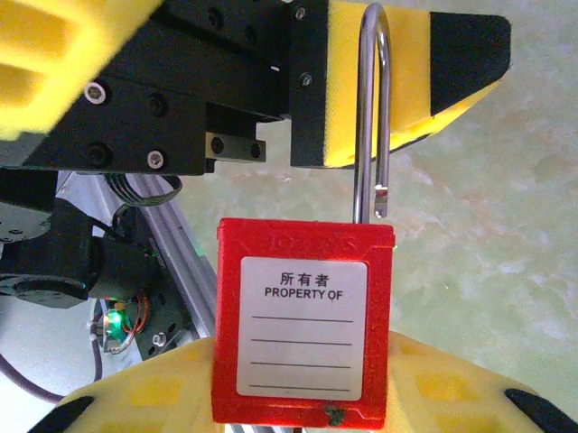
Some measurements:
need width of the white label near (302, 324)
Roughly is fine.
3 cm

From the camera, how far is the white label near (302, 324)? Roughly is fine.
7 cm

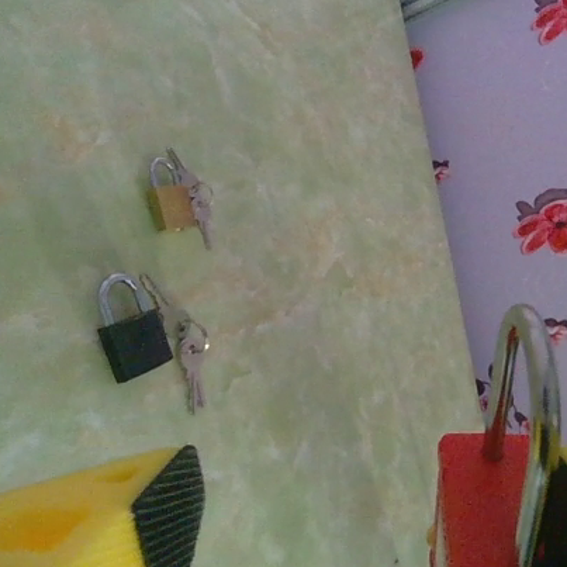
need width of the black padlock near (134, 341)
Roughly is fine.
3 cm

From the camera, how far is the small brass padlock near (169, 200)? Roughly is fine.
31 cm

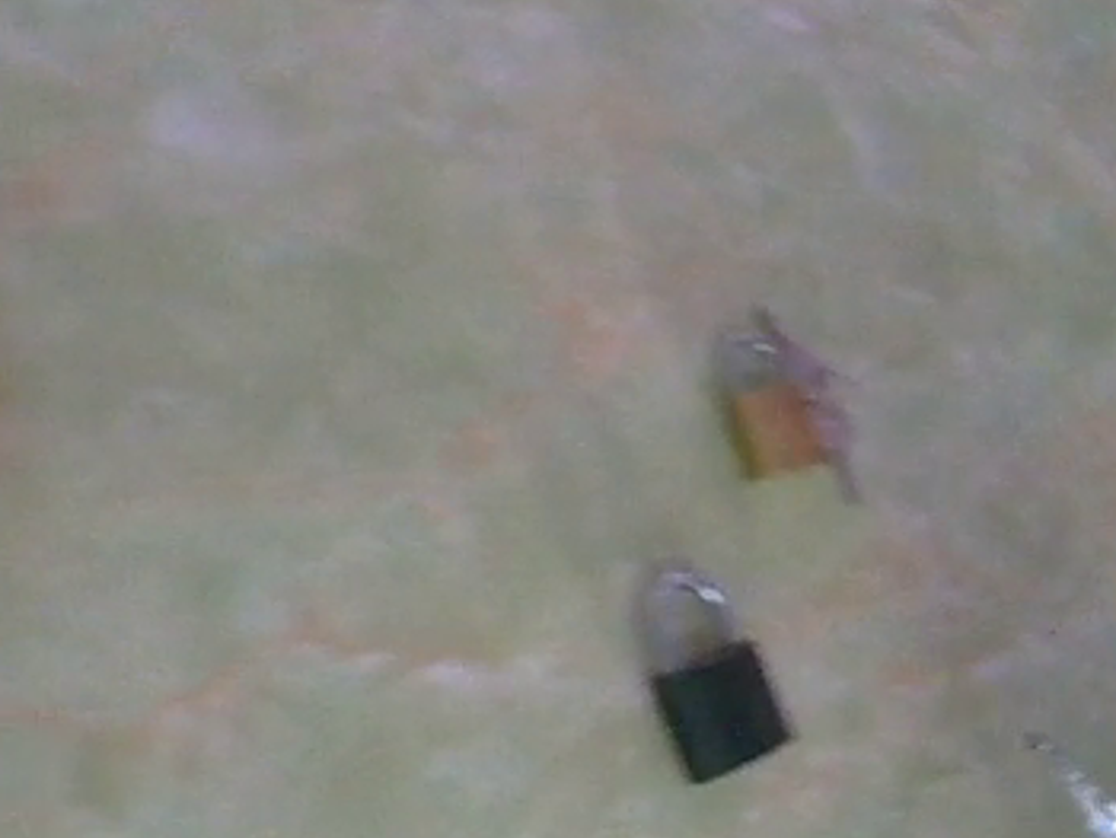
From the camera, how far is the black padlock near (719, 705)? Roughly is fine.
31 cm

